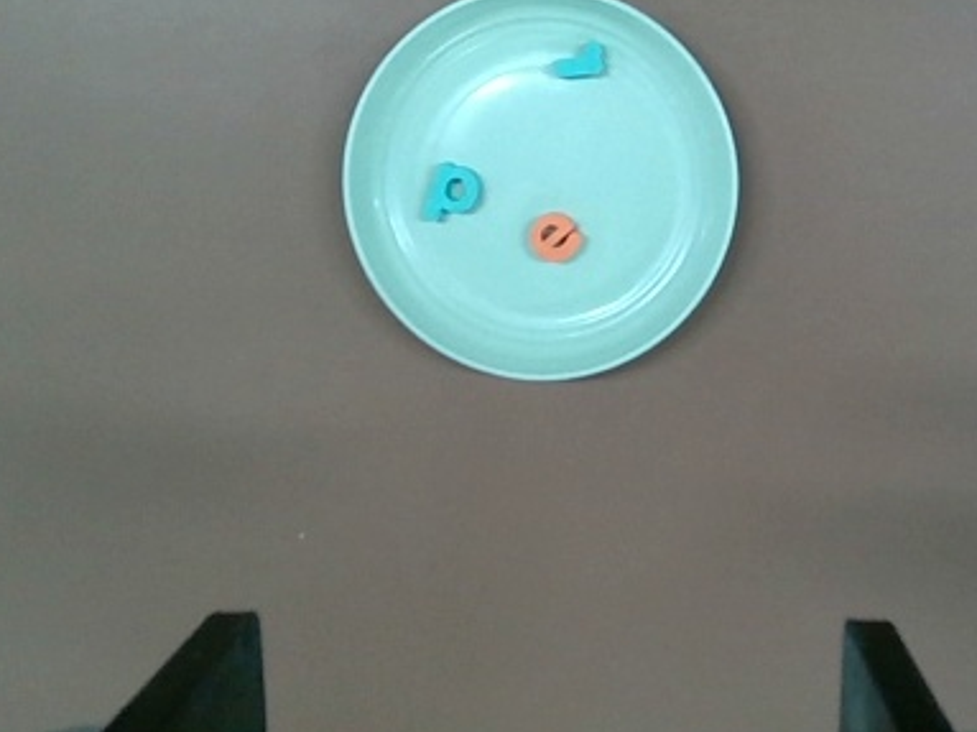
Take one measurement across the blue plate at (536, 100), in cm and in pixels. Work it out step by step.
Physical span ≈ 19.6 cm
Edges: (345, 182), (735, 182)
Apparent span = 735 - 345 = 390 px
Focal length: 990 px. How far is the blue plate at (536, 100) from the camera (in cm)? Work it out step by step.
Depth = focal length * physical span / apparent span = 990 * 19.6 / 390 = 49.8 cm
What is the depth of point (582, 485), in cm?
54.2
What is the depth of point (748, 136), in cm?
51.0
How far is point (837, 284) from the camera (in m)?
0.520
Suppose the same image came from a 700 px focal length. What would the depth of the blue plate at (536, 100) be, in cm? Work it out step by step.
Depth = focal length * physical span / apparent span = 700 * 19.6 / 390 = 35.2 cm
